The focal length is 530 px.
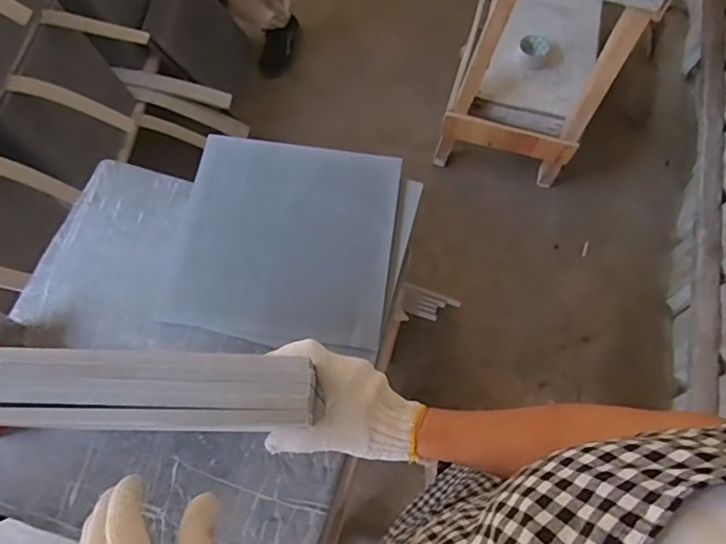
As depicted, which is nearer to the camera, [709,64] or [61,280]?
[61,280]

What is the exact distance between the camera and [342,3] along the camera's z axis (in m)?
2.029

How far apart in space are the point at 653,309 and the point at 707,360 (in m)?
0.314

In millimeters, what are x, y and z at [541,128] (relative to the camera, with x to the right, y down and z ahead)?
(484, -388, 1436)

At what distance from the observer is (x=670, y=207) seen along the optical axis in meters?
1.503

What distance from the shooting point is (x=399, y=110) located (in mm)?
1701

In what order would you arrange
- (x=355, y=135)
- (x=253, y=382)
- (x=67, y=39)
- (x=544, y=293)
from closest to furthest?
(x=253, y=382)
(x=67, y=39)
(x=544, y=293)
(x=355, y=135)

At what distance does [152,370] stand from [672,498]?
1.150 feet

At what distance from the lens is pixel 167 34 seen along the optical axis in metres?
1.603

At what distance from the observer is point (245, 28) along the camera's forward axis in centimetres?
171.7

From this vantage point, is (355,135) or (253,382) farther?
(355,135)

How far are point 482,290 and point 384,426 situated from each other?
1001 millimetres

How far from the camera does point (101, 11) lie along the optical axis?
4.772 feet

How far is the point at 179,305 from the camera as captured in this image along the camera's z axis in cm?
74.3

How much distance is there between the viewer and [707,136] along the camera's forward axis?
138.2 cm

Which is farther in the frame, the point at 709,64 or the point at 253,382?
the point at 709,64

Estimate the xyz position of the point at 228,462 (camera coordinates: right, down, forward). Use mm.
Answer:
(-169, 240, 669)

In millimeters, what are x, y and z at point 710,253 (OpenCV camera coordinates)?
(790, -43, 1209)

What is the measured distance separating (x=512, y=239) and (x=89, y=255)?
42.41 inches

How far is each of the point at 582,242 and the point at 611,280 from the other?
12.8 centimetres

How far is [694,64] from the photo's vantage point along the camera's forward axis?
167.9 cm

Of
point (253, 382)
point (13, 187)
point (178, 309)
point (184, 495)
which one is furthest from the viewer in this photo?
point (13, 187)

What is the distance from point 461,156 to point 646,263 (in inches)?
23.43
